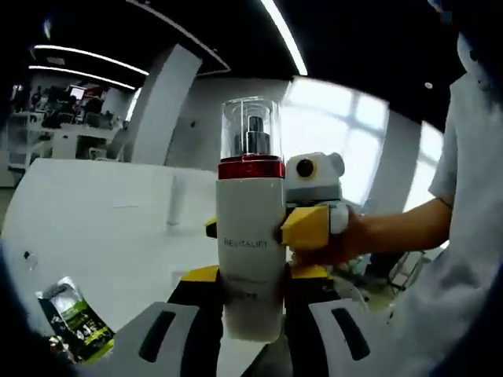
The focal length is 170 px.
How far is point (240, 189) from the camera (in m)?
0.08
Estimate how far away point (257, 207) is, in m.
0.08
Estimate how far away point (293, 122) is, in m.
2.40
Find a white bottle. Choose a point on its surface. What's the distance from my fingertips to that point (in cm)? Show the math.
Where the fingertips would meet: at (251, 252), depth ≈ 12.4 cm
White bottle: at (250, 192), depth ≈ 8.3 cm
Forward = object depth - fingertip depth = 8.3 - 12.4 = -4.1 cm
Right of the fingertips ≈ 0.0 cm
Down from the fingertips ≈ -4.9 cm
Straight-line distance = √(forward² + right² + down²) = √((-4.1)² + 0.0² + (-4.9)²) = 6.4 cm
